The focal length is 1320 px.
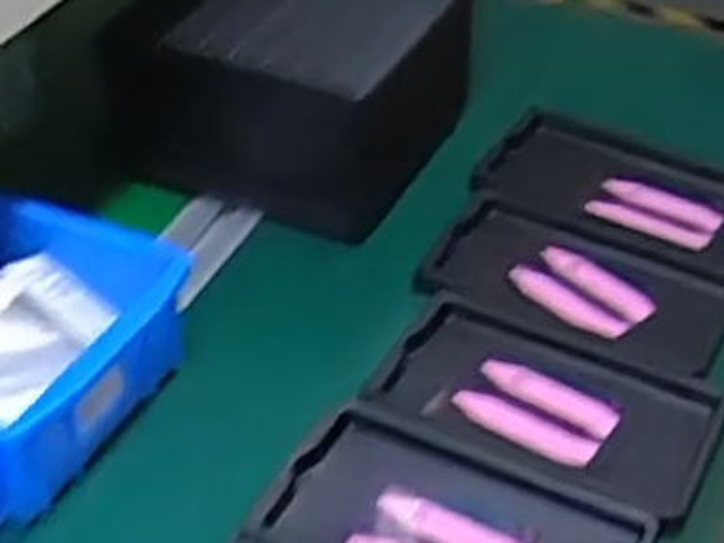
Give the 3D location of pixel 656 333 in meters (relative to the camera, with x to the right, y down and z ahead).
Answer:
(0.152, 0.032, 0.676)

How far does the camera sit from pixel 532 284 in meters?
0.713

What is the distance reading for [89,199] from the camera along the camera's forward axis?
81.5 centimetres

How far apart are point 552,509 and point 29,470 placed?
223 mm

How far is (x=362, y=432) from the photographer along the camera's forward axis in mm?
612

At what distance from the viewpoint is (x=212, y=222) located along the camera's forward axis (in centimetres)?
76.2

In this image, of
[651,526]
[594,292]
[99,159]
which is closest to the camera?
[651,526]

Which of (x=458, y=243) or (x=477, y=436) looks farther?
(x=458, y=243)

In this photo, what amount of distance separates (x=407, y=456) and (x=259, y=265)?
0.562ft

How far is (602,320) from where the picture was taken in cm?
69.1

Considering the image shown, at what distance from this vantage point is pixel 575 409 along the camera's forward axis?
63.9cm

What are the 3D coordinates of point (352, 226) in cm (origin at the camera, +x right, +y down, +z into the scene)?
(-0.5, -2.7, 77.8)

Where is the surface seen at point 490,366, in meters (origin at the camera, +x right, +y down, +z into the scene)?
(0.064, 0.047, 0.659)

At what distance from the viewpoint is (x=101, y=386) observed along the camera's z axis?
59.2 cm

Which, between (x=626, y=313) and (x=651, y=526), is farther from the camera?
(x=626, y=313)

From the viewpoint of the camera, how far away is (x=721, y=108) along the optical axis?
1024 millimetres

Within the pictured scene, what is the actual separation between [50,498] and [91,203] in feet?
0.899

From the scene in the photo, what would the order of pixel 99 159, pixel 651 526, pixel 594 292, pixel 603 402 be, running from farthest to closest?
pixel 99 159 → pixel 594 292 → pixel 603 402 → pixel 651 526

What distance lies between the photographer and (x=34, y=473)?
56.7 cm

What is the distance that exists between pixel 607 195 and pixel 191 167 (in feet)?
0.796

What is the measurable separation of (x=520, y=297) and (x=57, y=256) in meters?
0.238

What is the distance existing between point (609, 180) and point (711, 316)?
5.09 inches
